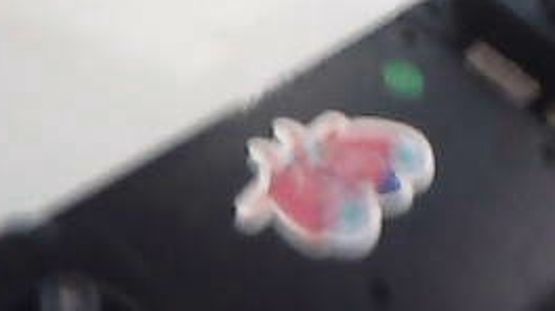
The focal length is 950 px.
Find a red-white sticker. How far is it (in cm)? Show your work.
Position in the image: (339, 177)
Edges: (250, 165), (412, 201)
Span in the image = √((412 - 250)² + (201 - 165)²) = 166 px
Actual span ≈ 3.7 cm
Depth = focal length × actual span / span in the image = 950 × 3.7 / 166 = 21.2 cm
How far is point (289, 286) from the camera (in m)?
0.19
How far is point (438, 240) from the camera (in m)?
0.21
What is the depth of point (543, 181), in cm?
22.5
